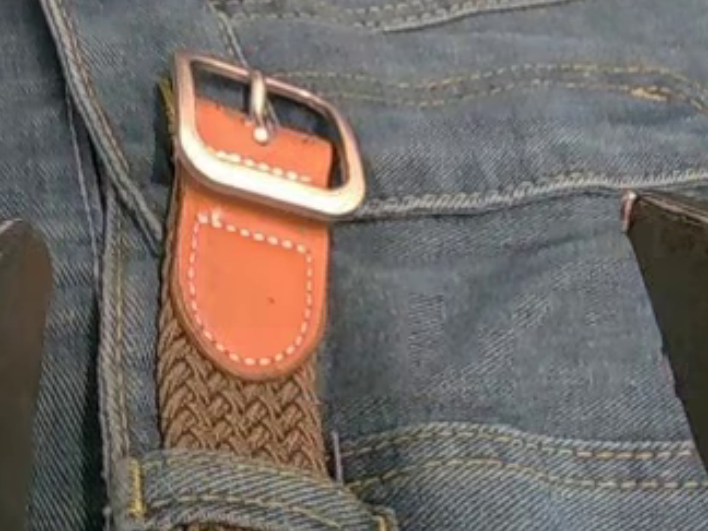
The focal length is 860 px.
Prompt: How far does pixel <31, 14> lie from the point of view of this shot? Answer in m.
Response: I'd estimate 0.19 meters.

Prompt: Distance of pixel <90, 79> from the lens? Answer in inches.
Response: 7 inches or so.

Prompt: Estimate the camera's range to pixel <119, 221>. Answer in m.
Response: I'd say 0.16 meters.

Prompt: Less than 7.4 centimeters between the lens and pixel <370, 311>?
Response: No

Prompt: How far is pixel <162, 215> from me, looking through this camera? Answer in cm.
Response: 16 centimeters from the camera.

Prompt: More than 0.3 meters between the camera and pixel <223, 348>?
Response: No

